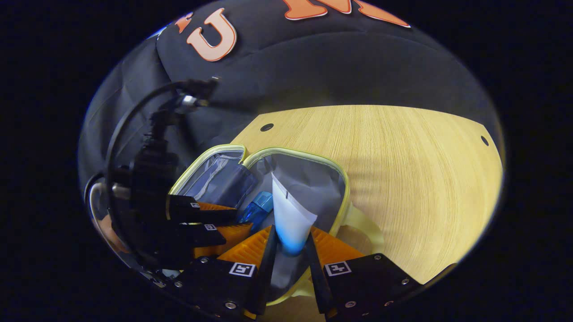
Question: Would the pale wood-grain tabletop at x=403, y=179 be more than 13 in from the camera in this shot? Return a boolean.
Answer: False

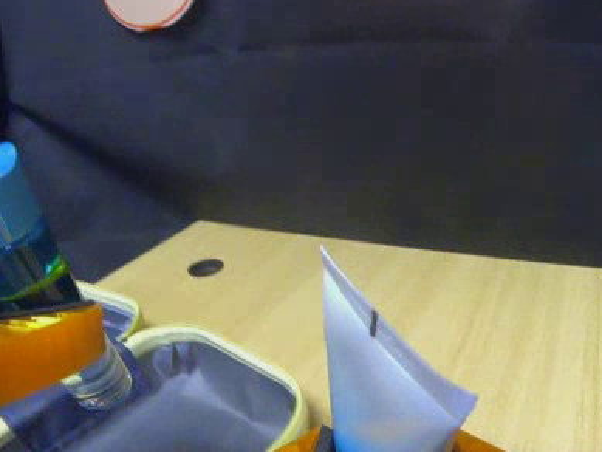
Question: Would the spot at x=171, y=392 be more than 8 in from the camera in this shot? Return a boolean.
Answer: True

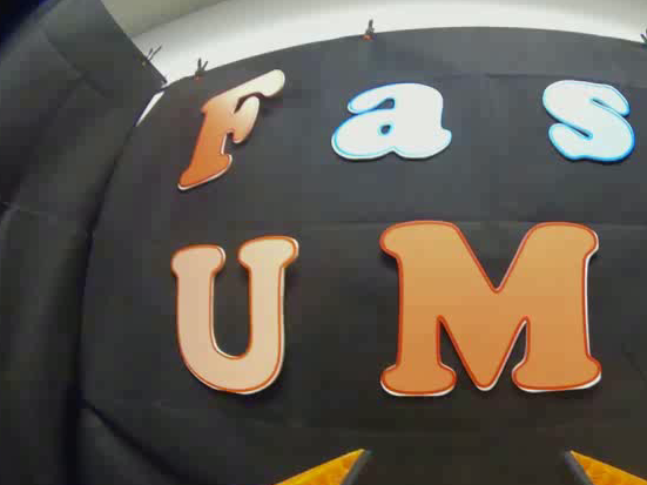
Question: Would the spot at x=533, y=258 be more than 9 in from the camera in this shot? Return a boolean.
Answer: True

